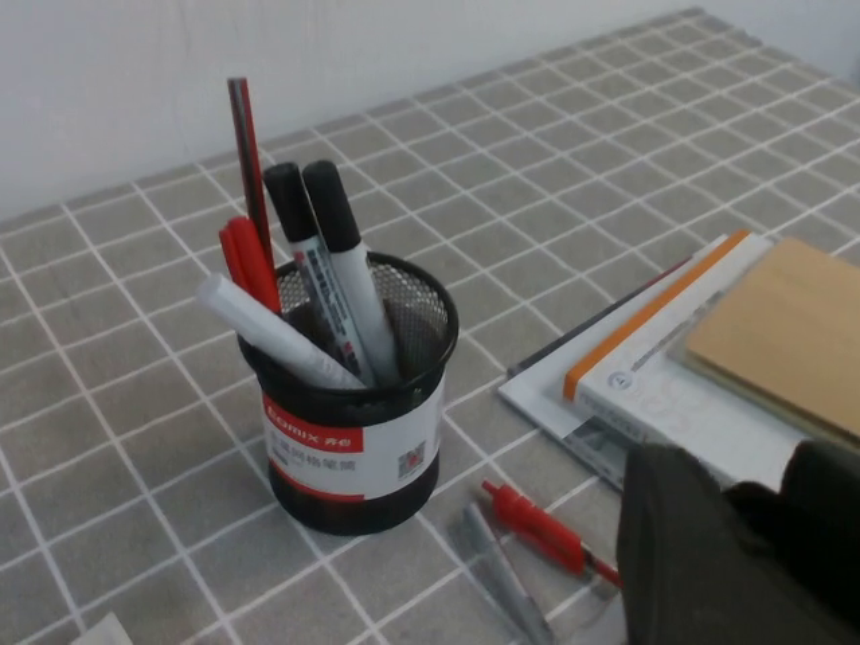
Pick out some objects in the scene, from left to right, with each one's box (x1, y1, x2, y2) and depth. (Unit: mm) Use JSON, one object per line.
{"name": "white marker", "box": [196, 274, 364, 390], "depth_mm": 300}
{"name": "red pen", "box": [219, 227, 250, 293], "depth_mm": 318}
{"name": "red pen", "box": [226, 216, 281, 313], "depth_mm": 326}
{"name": "black mesh pen holder", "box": [238, 253, 458, 535], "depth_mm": 334}
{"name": "white marker", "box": [263, 163, 376, 387], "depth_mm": 329}
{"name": "black-capped whiteboard marker", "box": [302, 161, 400, 386], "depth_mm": 337}
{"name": "grey pen", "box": [464, 503, 556, 645], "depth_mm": 345}
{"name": "red pen", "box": [482, 481, 622, 587], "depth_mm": 372}
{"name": "white book", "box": [499, 236, 726, 490], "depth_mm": 436}
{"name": "white book", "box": [564, 231, 805, 490], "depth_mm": 421}
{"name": "brown notebook", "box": [685, 239, 860, 443], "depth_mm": 437}

